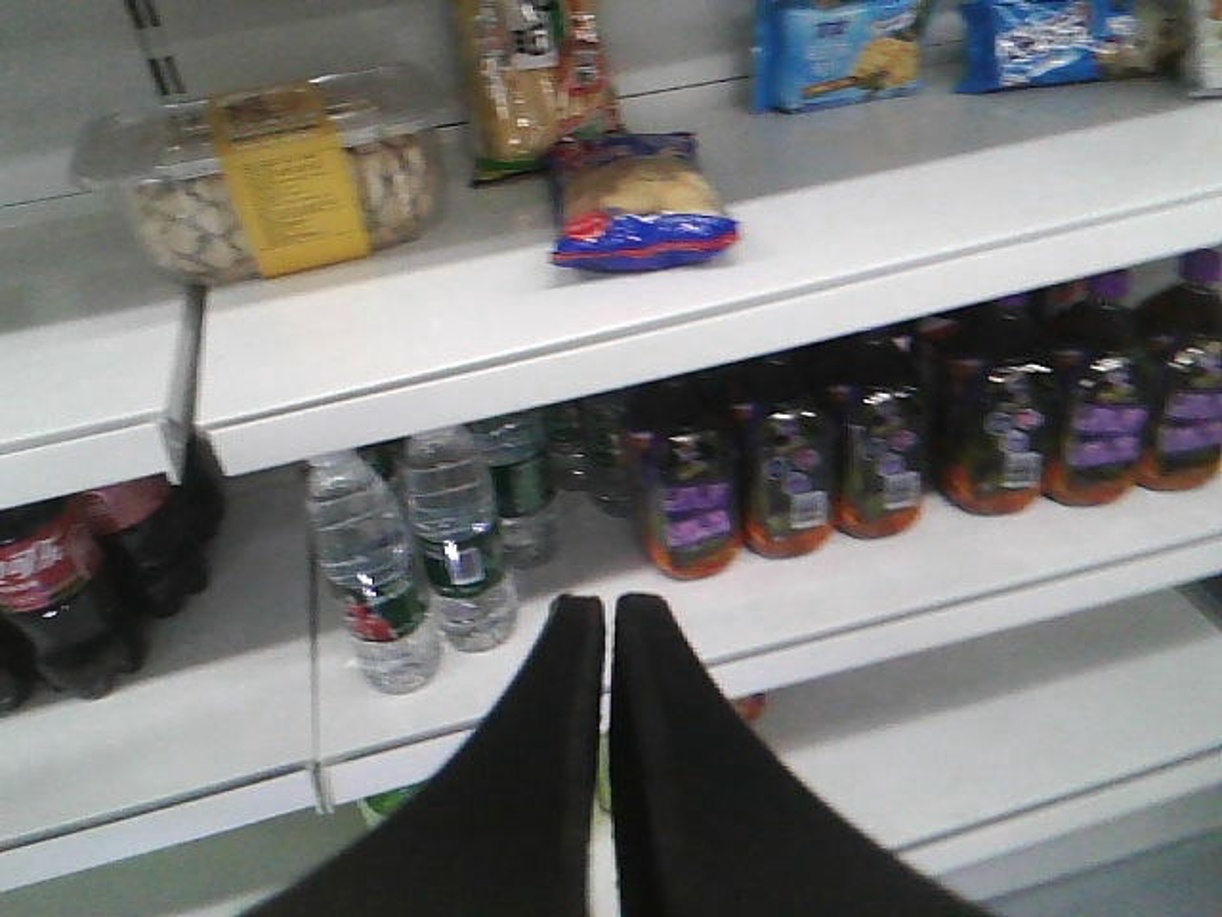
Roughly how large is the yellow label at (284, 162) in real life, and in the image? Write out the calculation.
Physical size: about 12.4 cm
Opposite edges: (263, 92), (316, 264)
Size in the image = sqrt((316 - 263)^2 + (264 - 92)^2) = 180 px
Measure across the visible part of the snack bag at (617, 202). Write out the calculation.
Physical size: about 10.6 cm
Opposite edges: (558, 202), (718, 202)
Size in the image = 718 - 558 = 160 px
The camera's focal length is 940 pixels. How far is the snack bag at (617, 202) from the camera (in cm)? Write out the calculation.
Distance from the camera = focal length * physical size / size in the image = 940 * 10.6 / 160 = 62.3 cm
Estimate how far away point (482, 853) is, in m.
0.065
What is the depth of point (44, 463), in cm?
47.7
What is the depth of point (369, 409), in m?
0.498
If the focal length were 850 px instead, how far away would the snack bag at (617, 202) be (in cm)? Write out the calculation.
Distance from the camera = focal length * physical size / size in the image = 850 * 10.6 / 160 = 56.3 cm
